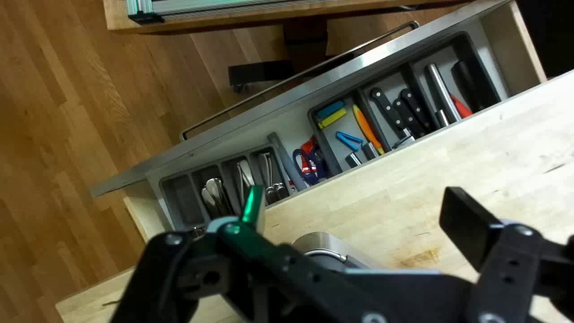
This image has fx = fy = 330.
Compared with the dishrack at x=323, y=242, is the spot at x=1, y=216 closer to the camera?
no
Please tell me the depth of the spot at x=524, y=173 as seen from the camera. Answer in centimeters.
48.5 centimeters
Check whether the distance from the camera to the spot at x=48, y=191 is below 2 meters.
yes
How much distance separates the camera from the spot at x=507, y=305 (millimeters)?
74 millimeters
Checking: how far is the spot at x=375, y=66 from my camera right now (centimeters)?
55.4 centimeters
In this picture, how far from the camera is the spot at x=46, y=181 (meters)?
1.556 meters
